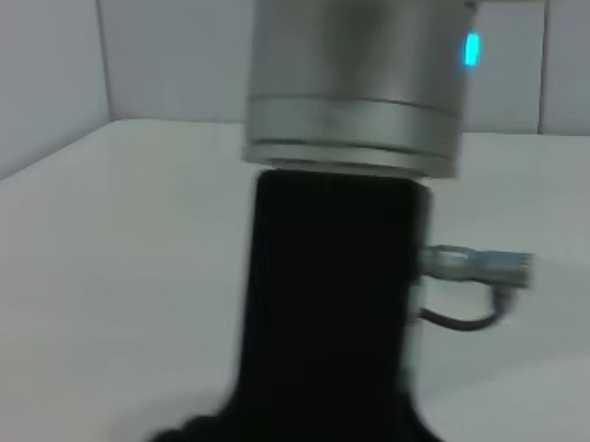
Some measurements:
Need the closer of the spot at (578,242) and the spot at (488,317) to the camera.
spot at (488,317)
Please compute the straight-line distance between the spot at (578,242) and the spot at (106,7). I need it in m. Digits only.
0.489
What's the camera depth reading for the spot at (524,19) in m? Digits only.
0.852
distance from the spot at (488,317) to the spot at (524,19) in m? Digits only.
0.385
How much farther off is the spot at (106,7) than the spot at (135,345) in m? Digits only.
0.400
